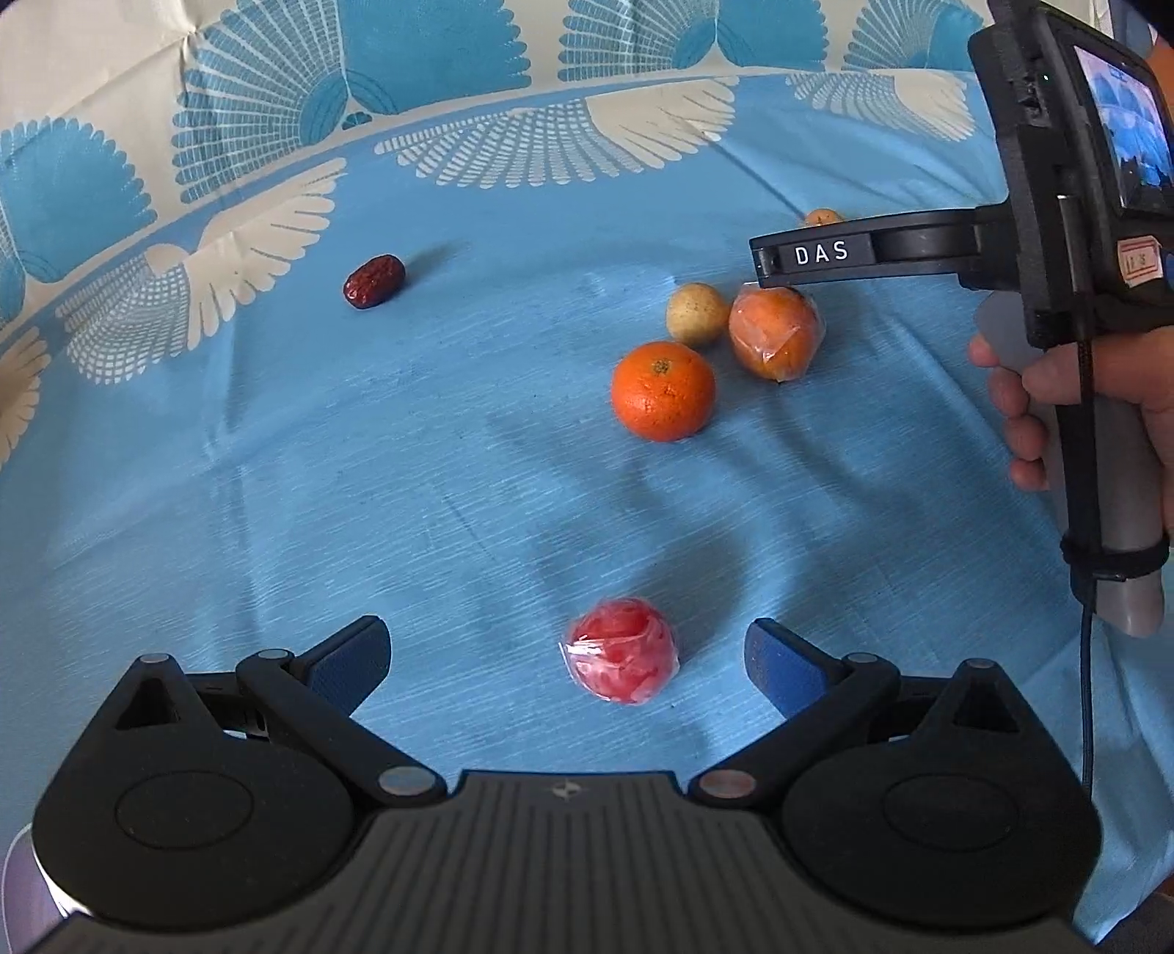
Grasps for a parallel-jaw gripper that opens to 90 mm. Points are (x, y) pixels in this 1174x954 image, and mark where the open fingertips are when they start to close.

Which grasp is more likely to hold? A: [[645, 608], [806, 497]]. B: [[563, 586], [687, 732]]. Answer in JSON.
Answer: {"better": "B", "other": "finger_hits_object"}

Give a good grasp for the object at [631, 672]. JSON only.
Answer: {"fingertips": [[533, 661], [712, 652]]}

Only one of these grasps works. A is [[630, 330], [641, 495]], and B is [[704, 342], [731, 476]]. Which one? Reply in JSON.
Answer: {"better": "A", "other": "slips"}

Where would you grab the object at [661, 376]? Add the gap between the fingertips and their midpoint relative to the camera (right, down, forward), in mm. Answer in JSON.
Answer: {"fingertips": [[584, 398], [740, 411]], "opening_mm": 58, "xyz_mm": [33, -32, 199]}

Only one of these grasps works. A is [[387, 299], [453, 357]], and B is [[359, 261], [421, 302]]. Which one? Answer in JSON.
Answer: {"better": "B", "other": "misses"}

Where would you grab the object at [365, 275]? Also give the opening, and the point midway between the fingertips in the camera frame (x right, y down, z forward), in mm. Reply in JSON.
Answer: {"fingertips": [[330, 328], [423, 250]], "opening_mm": 64, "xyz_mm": [-98, -102, 249]}

